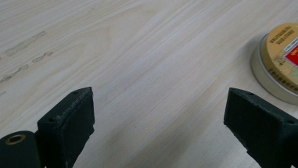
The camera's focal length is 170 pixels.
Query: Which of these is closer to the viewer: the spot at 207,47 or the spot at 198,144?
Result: Of the spot at 207,47 and the spot at 198,144, nearest the camera position is the spot at 198,144.
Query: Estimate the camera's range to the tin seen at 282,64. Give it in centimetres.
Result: The picture puts the tin seen at 282,64 at a depth of 13.3 centimetres.
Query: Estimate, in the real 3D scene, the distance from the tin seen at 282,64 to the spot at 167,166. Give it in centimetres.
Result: The actual distance between the tin seen at 282,64 and the spot at 167,166 is close to 11.7 centimetres.
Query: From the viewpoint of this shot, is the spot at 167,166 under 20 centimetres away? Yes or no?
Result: Yes
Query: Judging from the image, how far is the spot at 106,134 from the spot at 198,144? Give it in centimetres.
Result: The real-world distance between the spot at 106,134 and the spot at 198,144 is approximately 6.9 centimetres.
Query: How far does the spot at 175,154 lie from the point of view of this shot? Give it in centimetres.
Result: Seen from the camera, the spot at 175,154 lies at a depth of 12.4 centimetres.
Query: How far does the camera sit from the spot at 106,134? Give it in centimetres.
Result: The depth of the spot at 106,134 is 12.7 centimetres.
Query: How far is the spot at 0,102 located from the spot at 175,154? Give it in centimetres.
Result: The real-world distance between the spot at 0,102 and the spot at 175,154 is approximately 14.5 centimetres.
